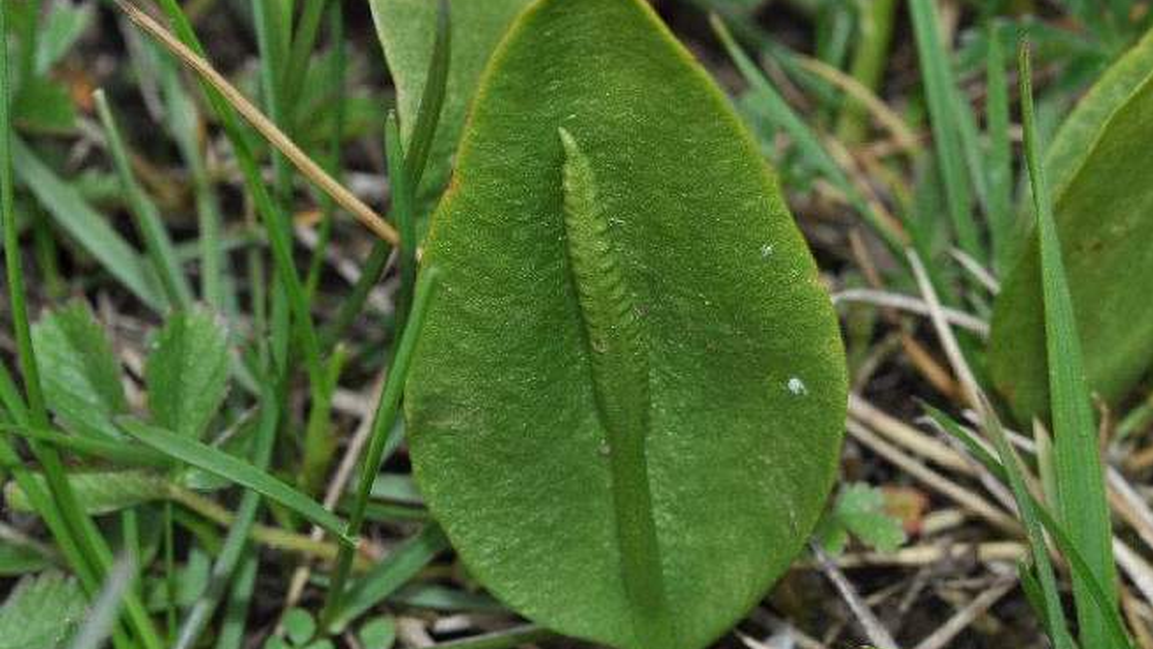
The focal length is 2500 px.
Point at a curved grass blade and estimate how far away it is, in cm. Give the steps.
Position in the image: (237, 473)
Endpoints: (122, 418), (355, 540)
Apparent size = √((355 − 122)² + (540 − 418)²) = 263 px
Real size ≈ 2.4 cm
Distance from the camera = focal length × real size / apparent size = 2500 × 2.4 / 263 = 22.8 cm
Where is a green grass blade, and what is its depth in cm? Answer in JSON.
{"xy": [1067, 399], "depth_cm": 22.3}
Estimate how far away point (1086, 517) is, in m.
0.225
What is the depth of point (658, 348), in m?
0.217
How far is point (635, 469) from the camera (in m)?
0.220
